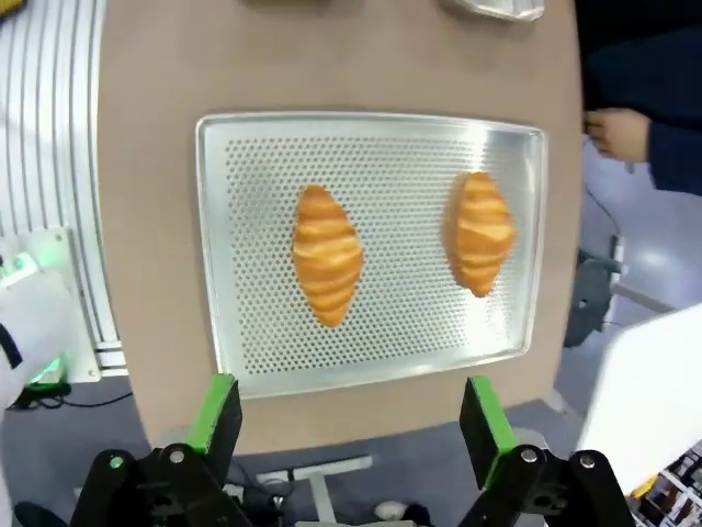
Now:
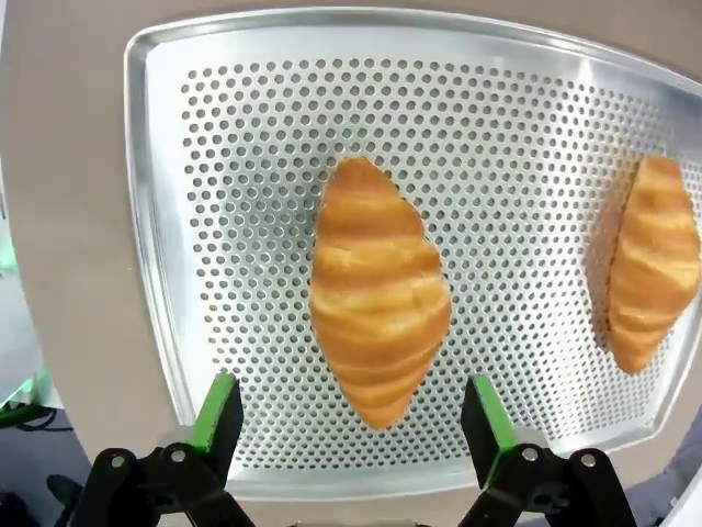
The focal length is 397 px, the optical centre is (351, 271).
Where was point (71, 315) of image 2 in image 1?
[145, 278]
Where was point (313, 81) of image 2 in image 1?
[292, 149]
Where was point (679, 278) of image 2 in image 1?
[492, 235]
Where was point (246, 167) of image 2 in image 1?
[259, 190]
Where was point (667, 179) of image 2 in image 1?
[482, 183]
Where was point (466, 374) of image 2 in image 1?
[378, 300]
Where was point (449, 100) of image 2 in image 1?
[357, 155]
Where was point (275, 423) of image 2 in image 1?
[271, 337]
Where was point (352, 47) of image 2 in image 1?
[311, 131]
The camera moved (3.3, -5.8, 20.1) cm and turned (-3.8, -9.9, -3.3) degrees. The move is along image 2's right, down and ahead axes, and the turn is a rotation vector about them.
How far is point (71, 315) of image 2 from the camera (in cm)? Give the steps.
In image 1: (145, 278)
Lens distortion: too large to triangulate
Depth ≈ 21.1 cm
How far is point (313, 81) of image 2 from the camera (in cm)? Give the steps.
In image 1: (292, 149)
Lens distortion: too large to triangulate
Depth ≈ 17.8 cm
